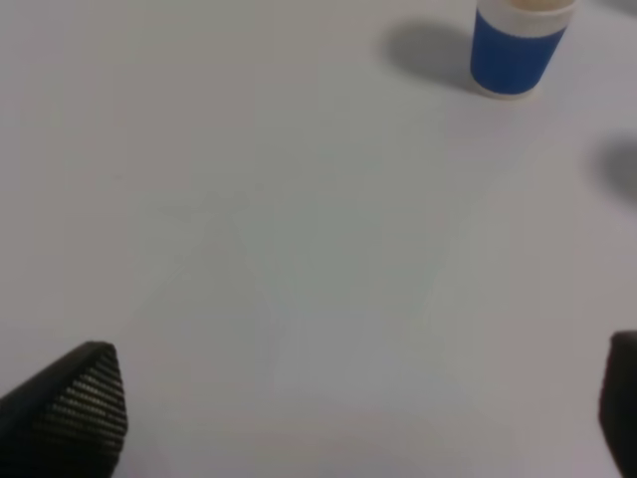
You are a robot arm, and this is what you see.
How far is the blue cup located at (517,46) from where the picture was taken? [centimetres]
about 43.8cm

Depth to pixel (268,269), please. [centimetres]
about 37.7cm

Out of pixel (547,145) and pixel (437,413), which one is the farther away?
pixel (547,145)

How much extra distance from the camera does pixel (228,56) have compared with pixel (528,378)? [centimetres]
about 19.4cm

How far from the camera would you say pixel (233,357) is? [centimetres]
about 33.8cm

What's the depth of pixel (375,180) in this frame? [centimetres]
about 42.8cm

